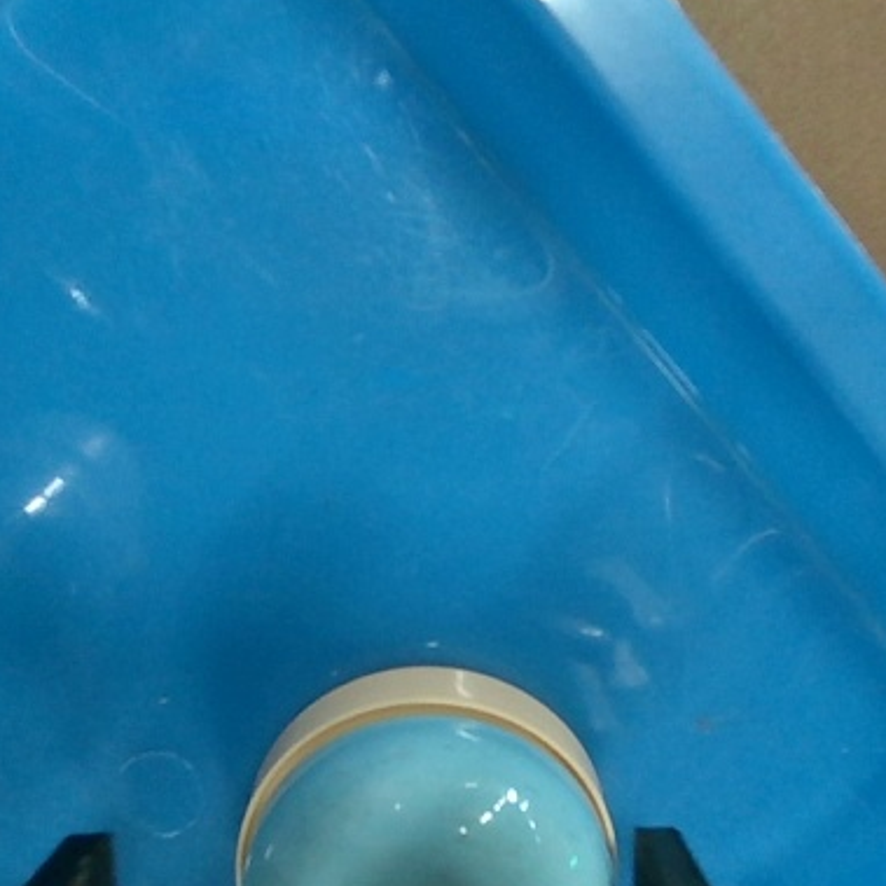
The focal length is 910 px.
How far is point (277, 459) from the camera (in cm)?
14.9
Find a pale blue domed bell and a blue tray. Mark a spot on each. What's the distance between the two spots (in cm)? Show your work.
Pale blue domed bell: at (428, 859), depth: about 12.8 cm
Blue tray: at (803, 258), depth: about 11.5 cm
Difference in the image plane: about 9.5 cm
Depth difference = 12.8 - 11.5 = 1.3 cm
Straight-line distance = sqrt(difference in the image plane^2 + depth difference^2) = sqrt(9.5^2 + 1.3^2) = 9.6 cm
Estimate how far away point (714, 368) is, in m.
0.136
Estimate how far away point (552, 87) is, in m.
0.117
